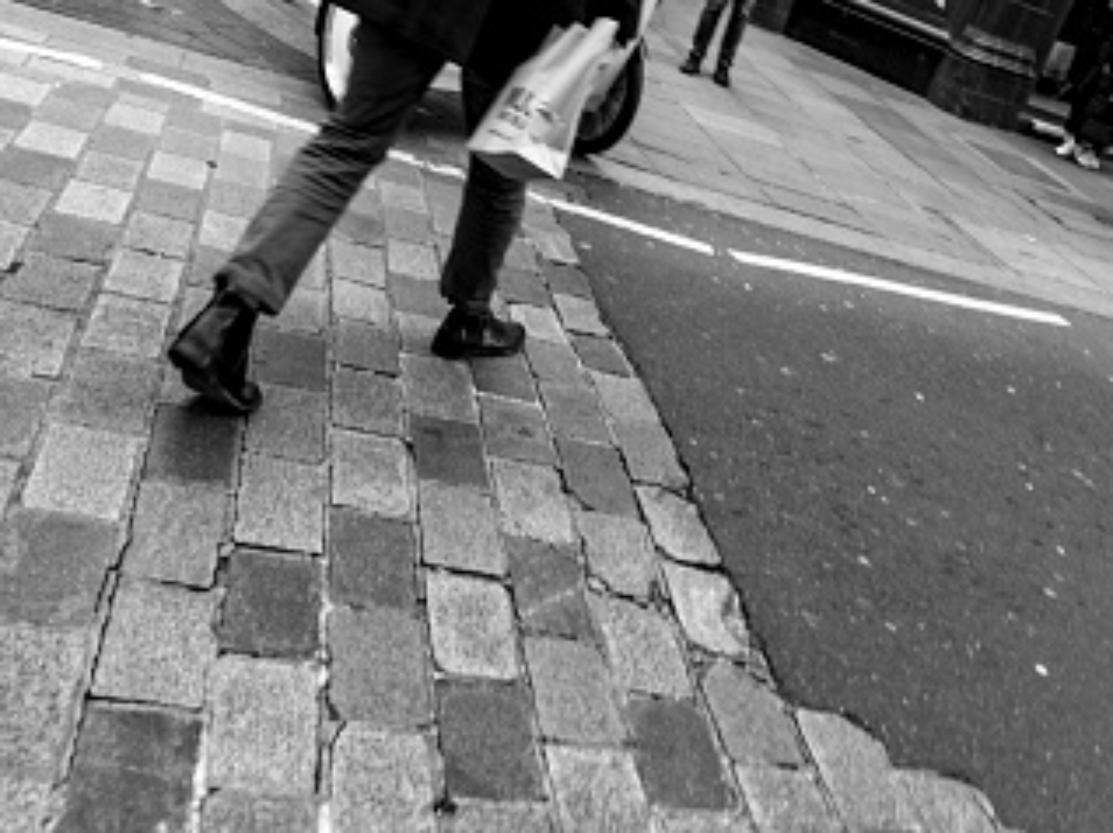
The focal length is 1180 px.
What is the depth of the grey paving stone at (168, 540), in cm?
231.1
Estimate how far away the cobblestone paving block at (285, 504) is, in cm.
250.8
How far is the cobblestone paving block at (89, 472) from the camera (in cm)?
238.9
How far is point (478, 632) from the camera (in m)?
2.354
